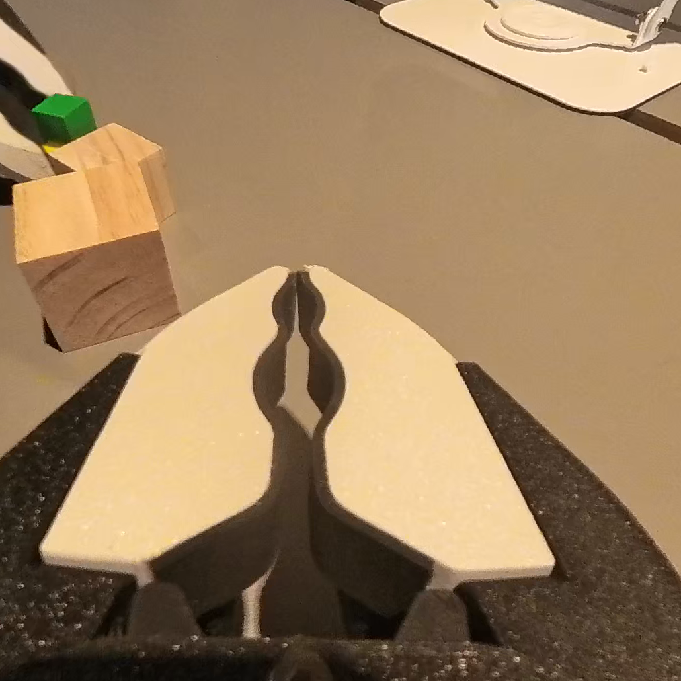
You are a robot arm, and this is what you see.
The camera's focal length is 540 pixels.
How far back is the white lamp stand @ column 553, row 58 relative to the large cube @ column 93, row 254, as seen by the camera? No need to be exact. Answer in a sentence. -> That's about 213 millimeters.
Could you estimate how far the grey table @ column 421, row 191 is from the camera? No need to be exact. Answer in a sentence. -> That's 296 millimeters.
Taking depth into account, what's the distance between the large cube @ column 93, row 254 and the white lamp stand @ column 553, row 58? No need to be exact. Tell me briefly. -> Looks like 370 millimeters.
If I'm looking through this camera, how far away is the spot at column 183, row 575? No need to be exact. Tell me briefly. -> 66 millimeters from the camera.
Depth to the spot at column 198, row 527, please. No need to be exact. Tell me briefly. -> Roughly 66 millimeters.
What's the distance to the spot at column 561, row 45 from the camera position? No need to be exact. Answer in a sentence. -> Its depth is about 405 millimeters.
What's the camera depth reading for the spot at column 335, row 533? No need to be exact. Answer in a sentence. -> The depth is 72 millimeters.
